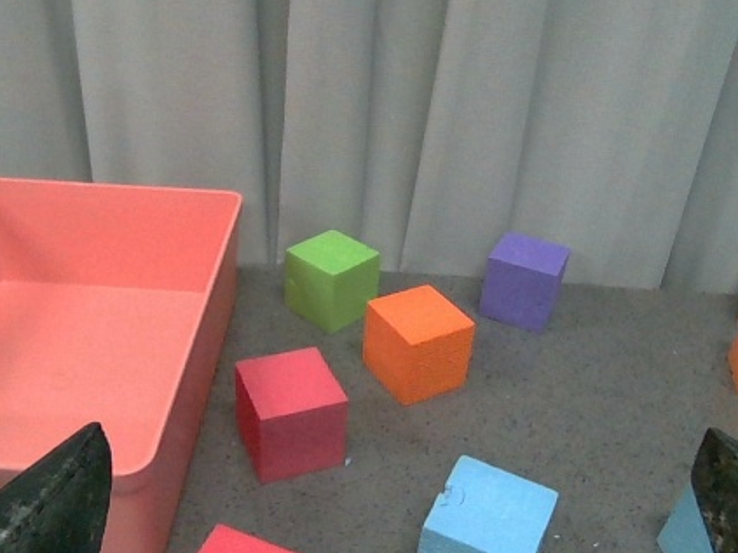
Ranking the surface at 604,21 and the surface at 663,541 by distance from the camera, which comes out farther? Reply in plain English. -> Looking at the surface at 604,21 and the surface at 663,541, the one further back is the surface at 604,21.
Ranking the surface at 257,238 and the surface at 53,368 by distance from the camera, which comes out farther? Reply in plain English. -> Looking at the surface at 257,238 and the surface at 53,368, the one further back is the surface at 257,238.
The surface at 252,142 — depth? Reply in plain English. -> The surface at 252,142 is at a depth of 25.5 inches.
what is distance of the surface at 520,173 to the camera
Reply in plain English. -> As far as I can tell, the surface at 520,173 is 26.7 inches from the camera.
